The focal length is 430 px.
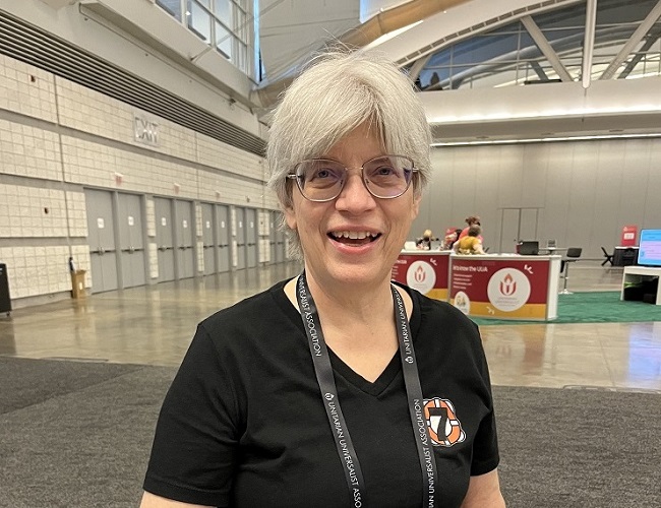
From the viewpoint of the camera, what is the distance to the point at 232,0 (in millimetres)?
13117

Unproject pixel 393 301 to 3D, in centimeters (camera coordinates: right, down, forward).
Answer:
(15, 11, 99)

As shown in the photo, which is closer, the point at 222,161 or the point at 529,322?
the point at 529,322

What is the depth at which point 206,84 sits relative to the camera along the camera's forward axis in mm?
12086

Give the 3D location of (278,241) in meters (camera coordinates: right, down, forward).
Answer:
(-2.21, -0.54, 18.02)

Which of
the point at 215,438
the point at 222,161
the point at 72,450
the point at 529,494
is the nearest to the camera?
the point at 215,438

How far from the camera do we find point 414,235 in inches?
775

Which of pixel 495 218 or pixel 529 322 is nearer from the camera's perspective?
pixel 529 322

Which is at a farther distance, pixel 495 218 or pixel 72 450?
pixel 495 218

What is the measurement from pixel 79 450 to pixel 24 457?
0.27 metres

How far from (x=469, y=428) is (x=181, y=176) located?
1175cm

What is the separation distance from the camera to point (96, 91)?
8516 millimetres

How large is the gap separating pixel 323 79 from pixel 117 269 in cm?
986

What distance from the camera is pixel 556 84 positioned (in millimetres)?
13438

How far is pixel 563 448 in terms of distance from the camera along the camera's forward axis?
2.43 metres

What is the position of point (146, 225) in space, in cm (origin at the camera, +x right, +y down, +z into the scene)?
(-441, -70, 1023)

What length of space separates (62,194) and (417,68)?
11.6 m

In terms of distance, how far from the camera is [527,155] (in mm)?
18469

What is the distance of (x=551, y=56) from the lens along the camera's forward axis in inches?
535

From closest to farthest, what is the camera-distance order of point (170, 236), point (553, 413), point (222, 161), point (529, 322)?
point (553, 413)
point (529, 322)
point (170, 236)
point (222, 161)

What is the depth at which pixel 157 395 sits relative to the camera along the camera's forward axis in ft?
10.6

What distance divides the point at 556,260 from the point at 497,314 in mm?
1107

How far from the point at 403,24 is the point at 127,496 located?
1234cm
